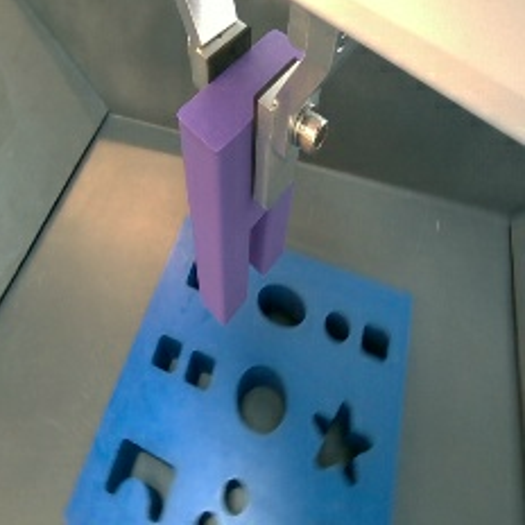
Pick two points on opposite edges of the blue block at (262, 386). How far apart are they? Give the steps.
True size ≈ 23.4 cm
Edge pixels: (123, 373), (402, 400)
Size in the image = √((402 - 123)² + (400 - 373)²) = 280 px
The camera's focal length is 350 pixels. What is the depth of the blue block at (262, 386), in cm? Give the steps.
Distance from the camera = focal length · true size / size in the image = 350 · 23.4 / 280 = 29.2 cm
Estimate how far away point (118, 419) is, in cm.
29.4
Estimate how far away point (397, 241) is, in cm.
39.8
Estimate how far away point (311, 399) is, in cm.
28.7
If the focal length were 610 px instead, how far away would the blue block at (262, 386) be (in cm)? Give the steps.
Distance from the camera = focal length · true size / size in the image = 610 · 23.4 / 280 = 51.0 cm
